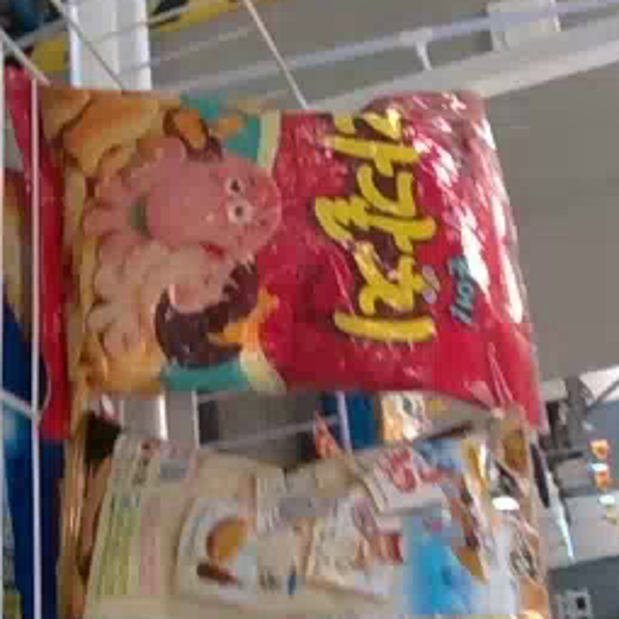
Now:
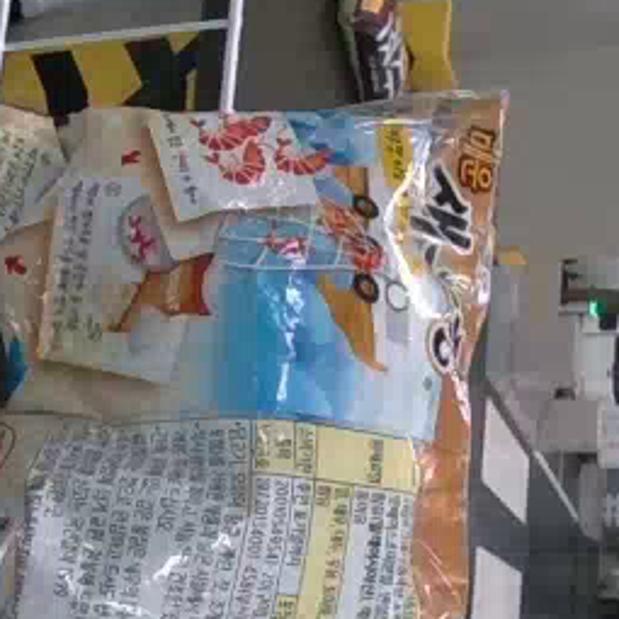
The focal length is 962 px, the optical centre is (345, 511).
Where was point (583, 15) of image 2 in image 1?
hidden
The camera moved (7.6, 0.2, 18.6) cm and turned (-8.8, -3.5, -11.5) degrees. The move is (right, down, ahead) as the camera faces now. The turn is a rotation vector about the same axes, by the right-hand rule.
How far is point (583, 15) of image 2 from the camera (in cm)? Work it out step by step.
Match in image 1: hidden, so can't triangulate
Depth by eye ≈ 132.6 cm
